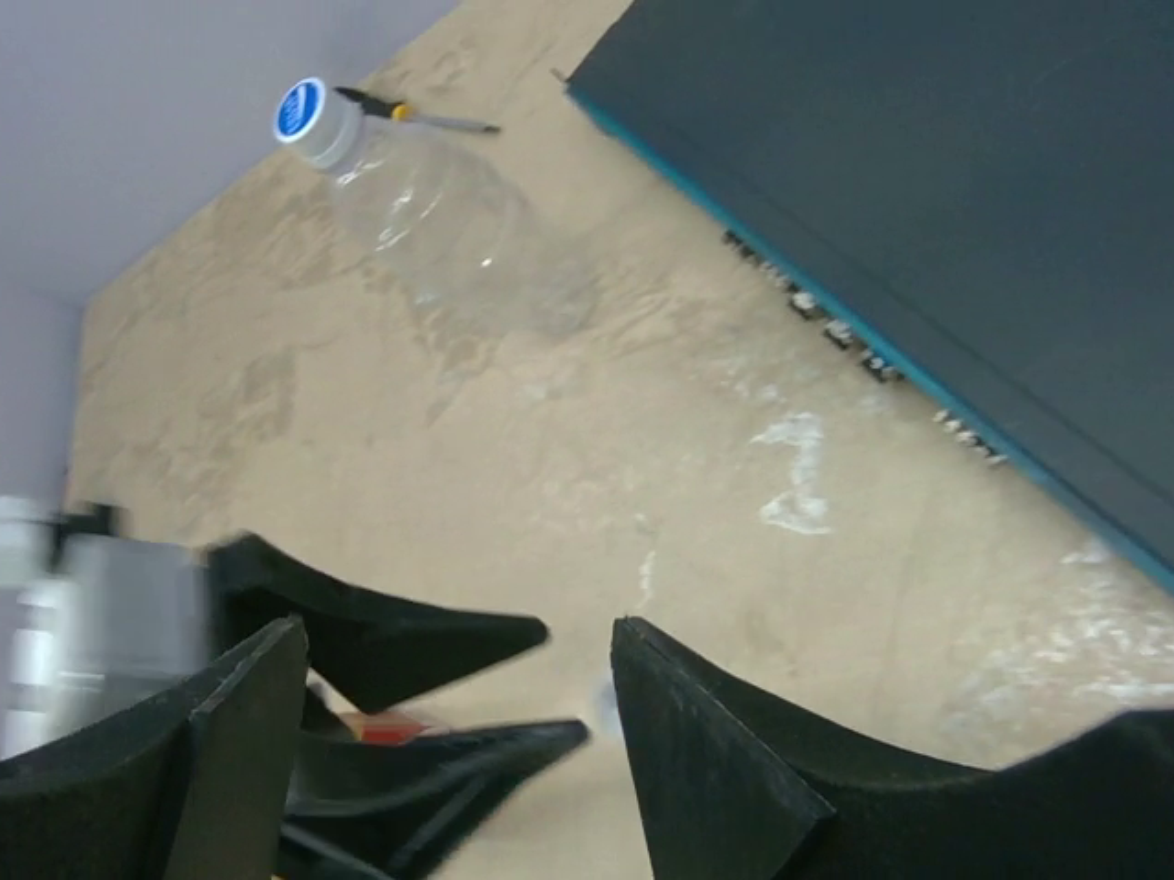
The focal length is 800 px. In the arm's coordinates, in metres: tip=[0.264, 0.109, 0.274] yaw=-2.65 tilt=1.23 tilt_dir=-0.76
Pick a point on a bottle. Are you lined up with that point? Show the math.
Bottle: pixel (426, 206)
Where the gripper would land if lowered straight down: (871, 704)
Gap right in the picture ≈ -0.110 m
Gap up in the picture ≈ 0.216 m
Picture right, in the arm's axes = (cos(yaw), sin(yaw)) = (cos(-2.65), sin(-2.65)) = (-0.882, -0.472)
Picture up, in the arm's axes = (-sin(yaw), cos(yaw)) = (0.472, -0.882)
Move = gap right * picture right + gap up * picture up = -0.110 * (-0.882, -0.472) + 0.216 * (0.472, -0.882) = (0.199, -0.139) m
Goal = tip + move = (0.264, 0.109) + (0.199, -0.139) = (0.463, -0.030) m
Distance to move = sqrt(0.199^2 + (-0.139)^2) = 0.243 m
Lined up (within 0.02 m)? 0.243 >= 0.02, so no
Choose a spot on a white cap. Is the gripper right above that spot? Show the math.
White cap: pixel (318, 120)
Where the gripper would land if lowered straight down: (871, 704)
Gap right in the picture ≈ -0.111 m
Gap up in the picture ≈ 0.221 m
Picture right, in the arm's axes = (cos(yaw), sin(yaw)) = (cos(-2.65), sin(-2.65)) = (-0.882, -0.472)
Picture up, in the arm's axes = (-sin(yaw), cos(yaw)) = (0.472, -0.882)
Move = gap right * picture right + gap up * picture up = -0.111 * (-0.882, -0.472) + 0.221 * (0.472, -0.882) = (0.202, -0.143) m
Goal = tip + move = (0.264, 0.109) + (0.202, -0.143) = (0.466, -0.034) m
Distance to move = sqrt(0.202^2 + (-0.143)^2) = 0.247 m
Lined up (within 0.02 m)? 0.247 >= 0.02, so no
